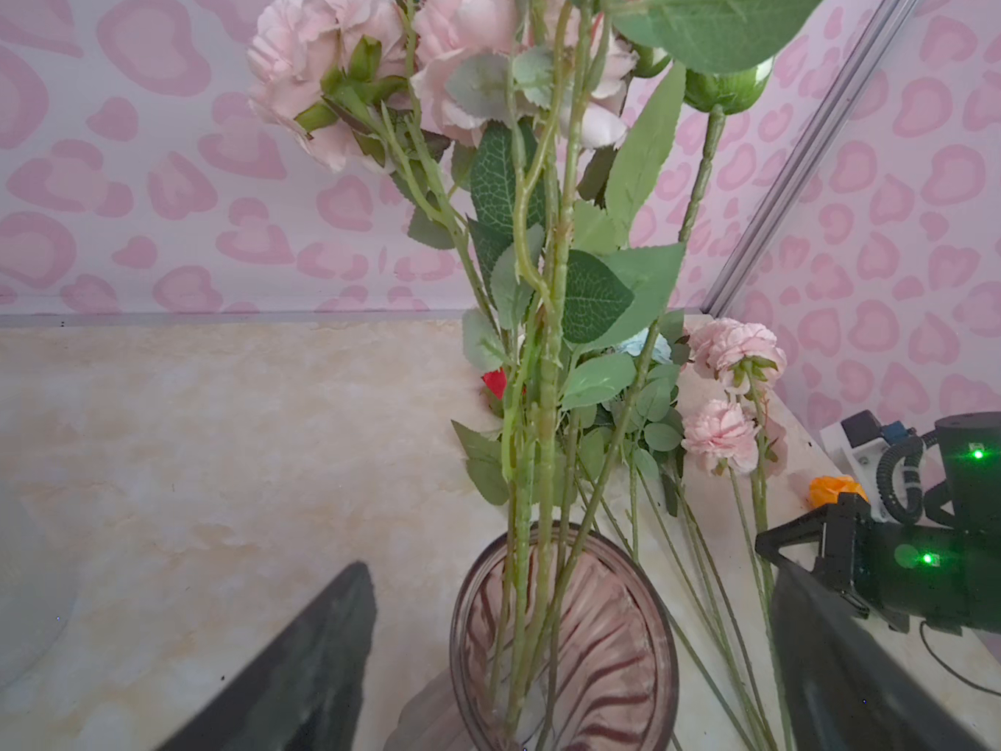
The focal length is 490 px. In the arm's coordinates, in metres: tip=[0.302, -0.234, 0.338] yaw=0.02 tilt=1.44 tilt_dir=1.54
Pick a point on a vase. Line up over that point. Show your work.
Vase: pixel (618, 666)
Where the gripper would land: below the image
Error right in the image ≈ 0.076 m
Error up in the image ≈ 0.048 m
Image right, in the arm's axes = (cos(yaw), sin(yaw)) = (cos(0.02), sin(0.02)) = (1.000, 0.020)
Image up, in the arm's axes = (-sin(yaw), cos(yaw)) = (-0.020, 1.000)
Move = error right × image right + error up × image up = 0.076 × (1.000, 0.020) + 0.048 × (-0.020, 1.000) = (0.075, 0.050) m
Target = tip + move = (0.302, -0.234) + (0.075, 0.050) = (0.377, -0.184) m
Distance to move = √(0.075² + 0.050²) = 0.090 m
Lined up already (within 0.02 m)? 0.090 ≥ 0.02, so no
